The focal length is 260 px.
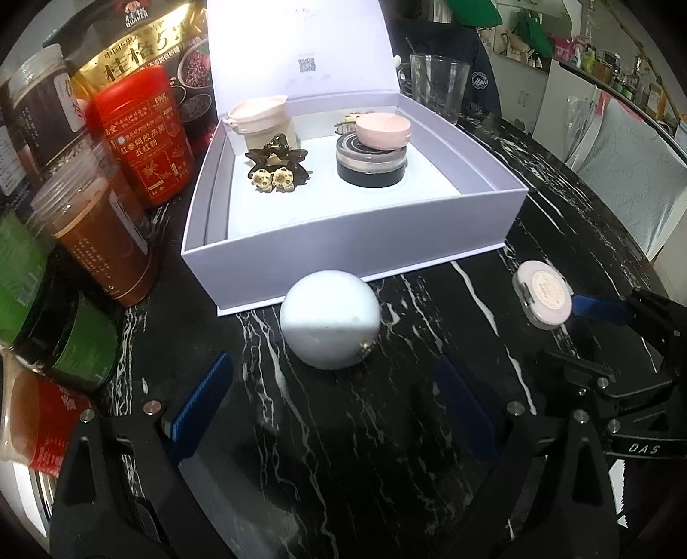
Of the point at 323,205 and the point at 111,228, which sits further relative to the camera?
the point at 323,205

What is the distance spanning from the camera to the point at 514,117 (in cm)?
161.4

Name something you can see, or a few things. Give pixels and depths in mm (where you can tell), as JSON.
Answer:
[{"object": "red tin", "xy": [144, 138], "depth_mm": 180}, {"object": "cream case", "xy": [262, 118], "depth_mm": 199}, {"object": "empty glass", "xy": [438, 88]}, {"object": "star hair clip", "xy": [277, 166], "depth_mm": 219}, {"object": "gold food bag", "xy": [150, 52]}, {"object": "black jar", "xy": [372, 166], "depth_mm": 212}]

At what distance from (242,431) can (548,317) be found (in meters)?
0.20

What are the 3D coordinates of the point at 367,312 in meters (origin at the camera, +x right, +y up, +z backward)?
(0.015, -0.017, -0.120)

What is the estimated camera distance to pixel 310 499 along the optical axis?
96 mm

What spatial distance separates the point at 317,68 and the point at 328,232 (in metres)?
0.25

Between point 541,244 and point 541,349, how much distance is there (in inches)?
4.28

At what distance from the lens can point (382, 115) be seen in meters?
0.21

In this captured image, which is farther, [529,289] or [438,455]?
[529,289]

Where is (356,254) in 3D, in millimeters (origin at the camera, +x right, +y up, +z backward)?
(12, 12, -151)

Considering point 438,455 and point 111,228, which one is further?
point 111,228

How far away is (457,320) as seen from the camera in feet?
0.50

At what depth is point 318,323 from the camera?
11.7 centimetres

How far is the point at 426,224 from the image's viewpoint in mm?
145

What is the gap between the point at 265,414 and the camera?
125 millimetres

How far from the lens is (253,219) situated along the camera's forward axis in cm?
21.1

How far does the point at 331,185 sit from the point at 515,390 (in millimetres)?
221
